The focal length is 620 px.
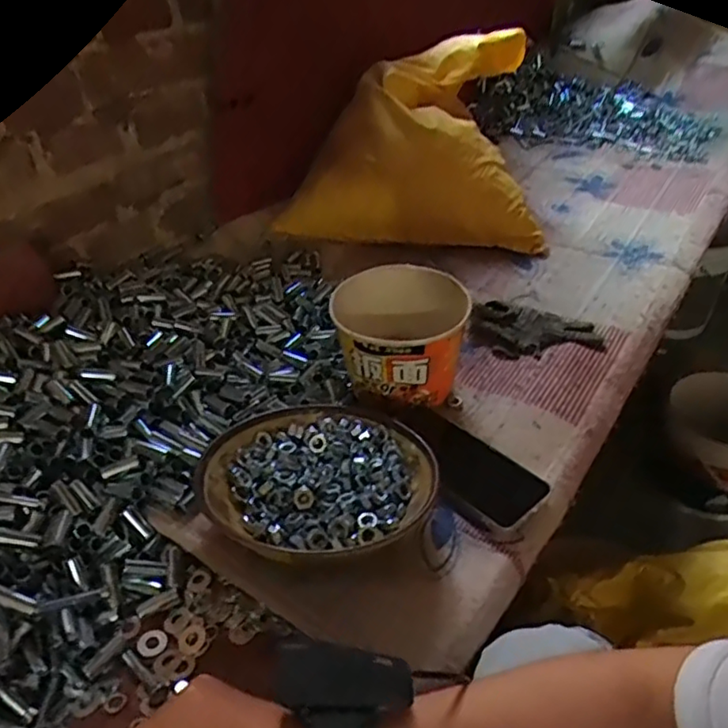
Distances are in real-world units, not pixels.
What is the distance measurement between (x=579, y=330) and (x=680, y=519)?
0.585m

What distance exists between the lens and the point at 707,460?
3.395 ft

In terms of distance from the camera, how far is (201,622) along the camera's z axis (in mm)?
479

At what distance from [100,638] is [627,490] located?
93.9 centimetres

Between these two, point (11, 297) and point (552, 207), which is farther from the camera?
point (552, 207)

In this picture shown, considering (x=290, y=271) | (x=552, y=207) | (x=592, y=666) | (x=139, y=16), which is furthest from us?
(x=552, y=207)

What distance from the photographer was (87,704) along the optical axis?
429 mm

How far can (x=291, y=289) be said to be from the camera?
0.851 meters

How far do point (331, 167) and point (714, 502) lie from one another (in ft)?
2.867

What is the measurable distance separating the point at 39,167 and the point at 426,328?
0.477m

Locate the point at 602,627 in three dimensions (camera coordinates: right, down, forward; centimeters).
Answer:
(28.3, 31.3, 73.6)

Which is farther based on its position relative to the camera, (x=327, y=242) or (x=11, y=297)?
(x=327, y=242)

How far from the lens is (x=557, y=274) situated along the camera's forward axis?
34.70 inches

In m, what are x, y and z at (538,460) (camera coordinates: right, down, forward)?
(0.169, 0.094, 0.600)

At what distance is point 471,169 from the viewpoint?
875 mm

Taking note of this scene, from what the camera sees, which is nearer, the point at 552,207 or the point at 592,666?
the point at 592,666

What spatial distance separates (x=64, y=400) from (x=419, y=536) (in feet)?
1.134

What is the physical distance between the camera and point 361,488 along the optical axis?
1.708 feet

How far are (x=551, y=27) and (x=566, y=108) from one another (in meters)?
0.247

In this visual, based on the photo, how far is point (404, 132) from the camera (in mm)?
893

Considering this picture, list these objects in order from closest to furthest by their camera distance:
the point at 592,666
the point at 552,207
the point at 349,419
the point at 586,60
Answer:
the point at 592,666 → the point at 349,419 → the point at 552,207 → the point at 586,60

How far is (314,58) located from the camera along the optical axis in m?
0.862

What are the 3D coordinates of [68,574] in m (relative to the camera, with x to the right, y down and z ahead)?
(-0.231, 0.165, 0.484)
